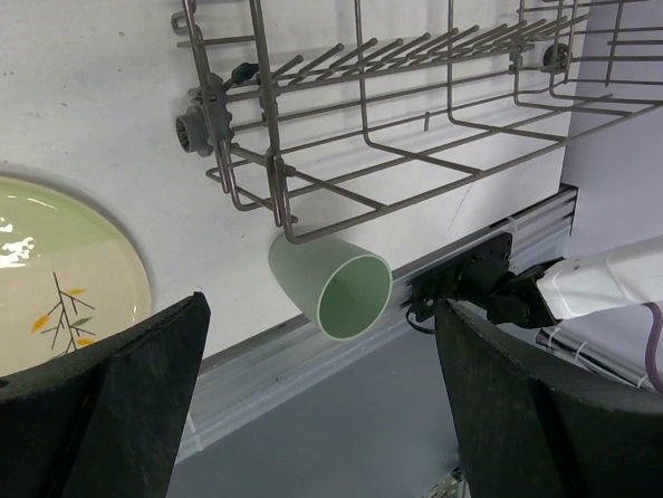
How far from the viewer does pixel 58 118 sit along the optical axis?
0.286m

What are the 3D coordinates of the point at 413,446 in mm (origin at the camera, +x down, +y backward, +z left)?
(325, -711, -135)

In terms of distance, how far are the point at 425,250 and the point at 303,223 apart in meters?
0.198

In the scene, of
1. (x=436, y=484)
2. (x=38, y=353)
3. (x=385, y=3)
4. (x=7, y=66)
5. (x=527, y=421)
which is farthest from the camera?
(x=436, y=484)

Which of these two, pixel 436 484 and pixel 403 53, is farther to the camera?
pixel 436 484

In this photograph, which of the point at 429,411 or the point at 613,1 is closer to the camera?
the point at 613,1

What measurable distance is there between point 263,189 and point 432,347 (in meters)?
0.382

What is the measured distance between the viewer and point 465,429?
11.3 cm

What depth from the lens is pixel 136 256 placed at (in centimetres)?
33.7

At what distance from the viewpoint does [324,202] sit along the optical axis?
0.436 m

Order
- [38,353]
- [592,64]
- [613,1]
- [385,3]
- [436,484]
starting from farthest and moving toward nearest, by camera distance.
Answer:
[436,484], [592,64], [613,1], [385,3], [38,353]

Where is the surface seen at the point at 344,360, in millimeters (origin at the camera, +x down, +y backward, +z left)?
(136, -533, -16)

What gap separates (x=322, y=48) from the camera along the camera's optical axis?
0.371 meters

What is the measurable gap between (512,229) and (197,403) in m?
0.501

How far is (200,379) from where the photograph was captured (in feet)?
1.373

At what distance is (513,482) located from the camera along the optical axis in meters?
0.082

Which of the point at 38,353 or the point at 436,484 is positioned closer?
the point at 38,353

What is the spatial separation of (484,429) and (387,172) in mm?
394

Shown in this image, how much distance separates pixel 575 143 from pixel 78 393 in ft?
2.630

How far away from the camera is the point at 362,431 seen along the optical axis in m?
0.611

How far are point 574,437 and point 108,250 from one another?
0.333 m

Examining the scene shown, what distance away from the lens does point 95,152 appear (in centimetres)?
30.5

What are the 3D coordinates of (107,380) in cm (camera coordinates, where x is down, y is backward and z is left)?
(2.6, -8.6, 4.4)
